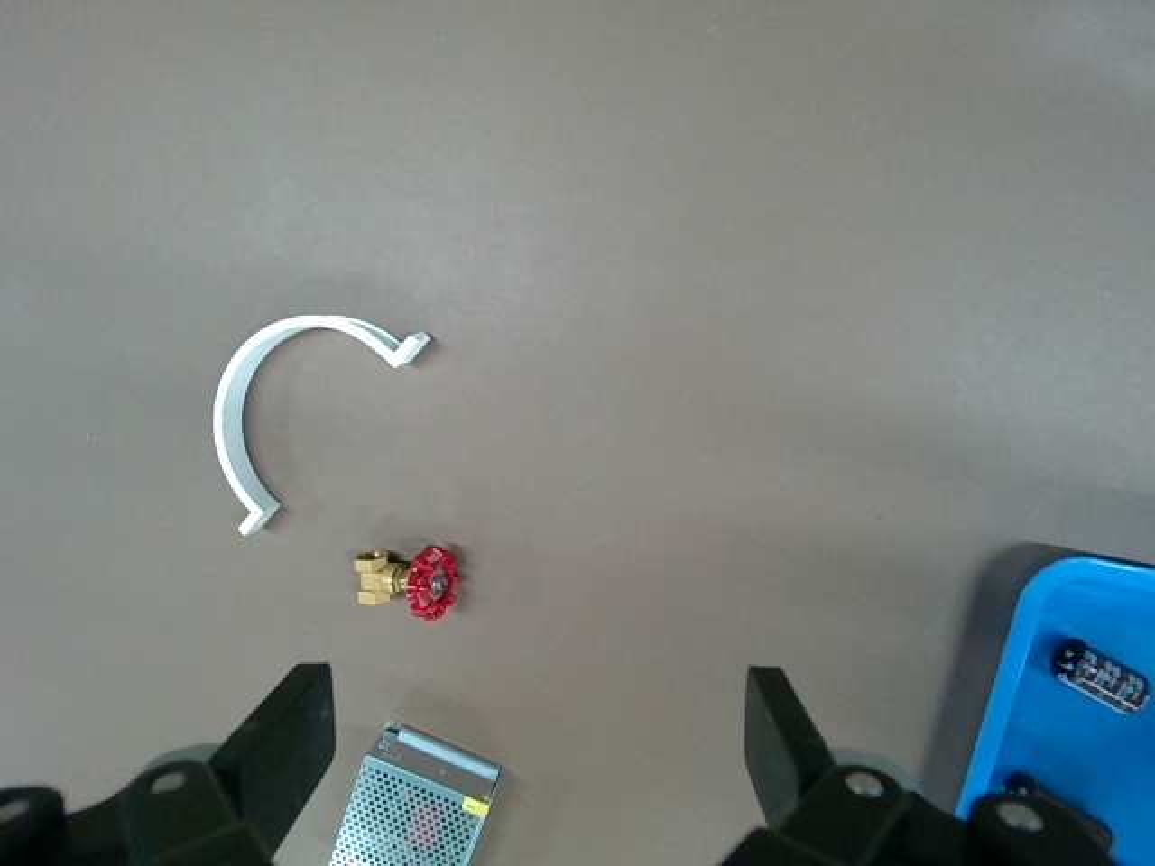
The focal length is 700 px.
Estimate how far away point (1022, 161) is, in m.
0.430
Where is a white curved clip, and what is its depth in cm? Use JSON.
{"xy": [394, 350], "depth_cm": 47.5}
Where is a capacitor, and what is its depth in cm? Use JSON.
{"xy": [1080, 666], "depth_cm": 43.9}
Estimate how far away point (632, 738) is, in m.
0.520
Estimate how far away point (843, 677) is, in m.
0.493
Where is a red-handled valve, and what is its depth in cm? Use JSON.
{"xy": [430, 585], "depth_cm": 47.9}
